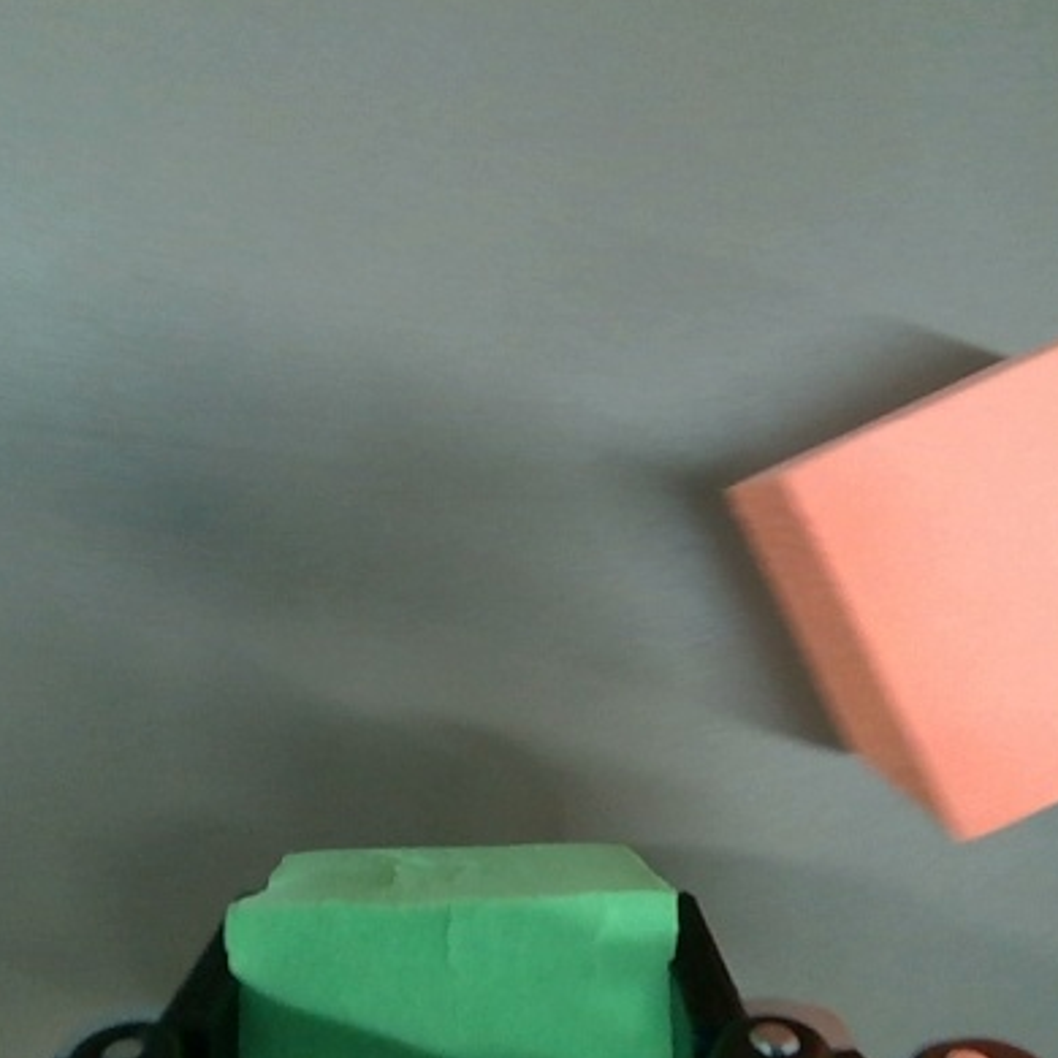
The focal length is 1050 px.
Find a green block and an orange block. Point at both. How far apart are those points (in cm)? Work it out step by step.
Green block: at (457, 1010), depth ≈ 12.9 cm
Orange block: at (1048, 576), depth ≈ 14.7 cm
Difference across the image ≈ 9.8 cm
Depth difference = 14.7 - 12.9 = 1.8 cm
Total distance = √(difference across the image² + depth difference²) = √(9.8² + 1.8²) = 10.0 cm
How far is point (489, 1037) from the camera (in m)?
0.129
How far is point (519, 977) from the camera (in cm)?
12.9
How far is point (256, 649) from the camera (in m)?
0.215
